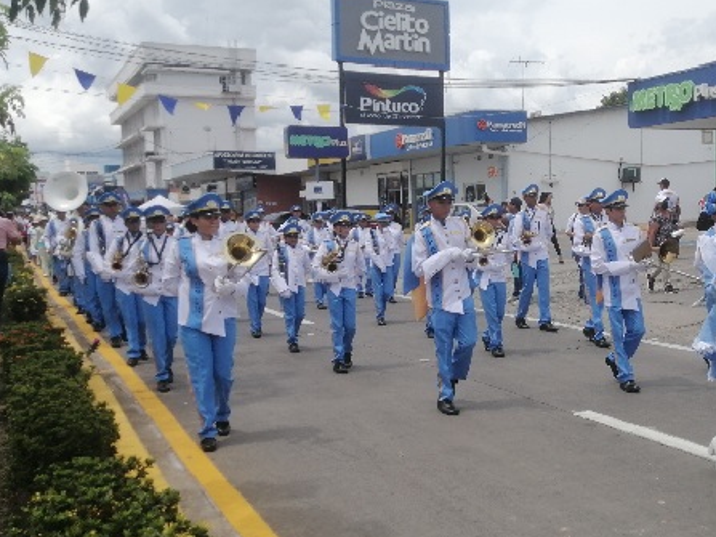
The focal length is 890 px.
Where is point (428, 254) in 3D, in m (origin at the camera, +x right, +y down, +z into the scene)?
(0.62, -0.13, 7.74)

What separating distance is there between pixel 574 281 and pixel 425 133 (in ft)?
73.5

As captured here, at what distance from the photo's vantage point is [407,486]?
18.2ft

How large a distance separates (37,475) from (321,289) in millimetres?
9552

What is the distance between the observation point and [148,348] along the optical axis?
11833 millimetres

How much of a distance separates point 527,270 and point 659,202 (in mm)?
4696

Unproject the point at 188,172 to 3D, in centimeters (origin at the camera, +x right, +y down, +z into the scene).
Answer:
(-1243, -704, 6560)

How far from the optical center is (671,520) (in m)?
4.73

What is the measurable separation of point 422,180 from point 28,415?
1579 inches

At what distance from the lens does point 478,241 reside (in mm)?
8195

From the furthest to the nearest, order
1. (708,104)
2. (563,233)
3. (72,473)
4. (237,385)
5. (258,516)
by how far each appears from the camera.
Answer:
(563,233) > (708,104) > (237,385) > (258,516) > (72,473)

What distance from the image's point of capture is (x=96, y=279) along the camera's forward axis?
1340 centimetres

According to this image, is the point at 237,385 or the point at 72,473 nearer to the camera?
the point at 72,473

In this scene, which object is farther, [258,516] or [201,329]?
[201,329]

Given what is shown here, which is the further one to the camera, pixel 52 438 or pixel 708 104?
pixel 708 104

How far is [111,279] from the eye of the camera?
11.3m

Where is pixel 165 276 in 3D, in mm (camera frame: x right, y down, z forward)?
(-1564, 66, 7286)

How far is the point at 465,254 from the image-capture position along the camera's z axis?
7606 mm

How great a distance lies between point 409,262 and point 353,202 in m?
45.4

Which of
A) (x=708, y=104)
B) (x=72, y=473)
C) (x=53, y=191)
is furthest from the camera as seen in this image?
(x=708, y=104)

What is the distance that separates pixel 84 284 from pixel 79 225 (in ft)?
5.87

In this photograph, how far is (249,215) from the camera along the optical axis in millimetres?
14698

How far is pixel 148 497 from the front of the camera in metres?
3.89
